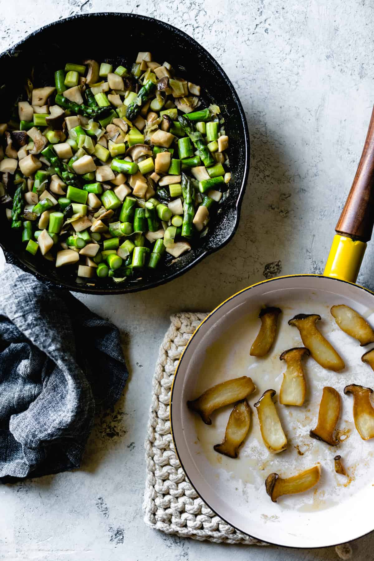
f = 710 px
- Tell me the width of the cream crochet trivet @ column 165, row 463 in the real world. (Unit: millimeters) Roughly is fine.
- about 214 millimetres
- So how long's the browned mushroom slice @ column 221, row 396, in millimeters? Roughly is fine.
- about 63 millimetres
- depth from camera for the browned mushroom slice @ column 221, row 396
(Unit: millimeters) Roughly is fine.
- about 681 millimetres
